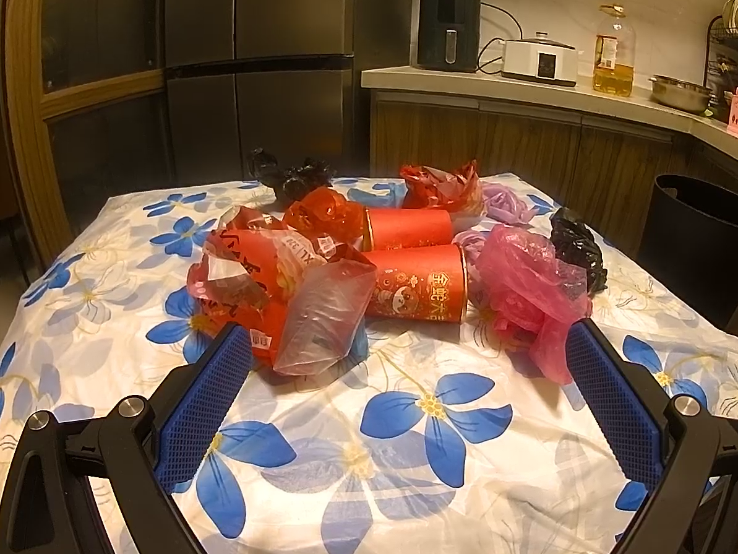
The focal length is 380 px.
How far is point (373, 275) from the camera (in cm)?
25.8
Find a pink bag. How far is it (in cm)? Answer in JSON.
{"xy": [535, 292], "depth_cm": 26.3}
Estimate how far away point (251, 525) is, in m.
0.141
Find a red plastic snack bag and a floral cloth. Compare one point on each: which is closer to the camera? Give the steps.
Red plastic snack bag: at (456, 192), depth: about 41.8 cm
Floral cloth: at (425, 480), depth: about 18.5 cm
Comparison: 18.5 < 41.8
Closer: floral cloth
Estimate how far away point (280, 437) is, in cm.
19.5
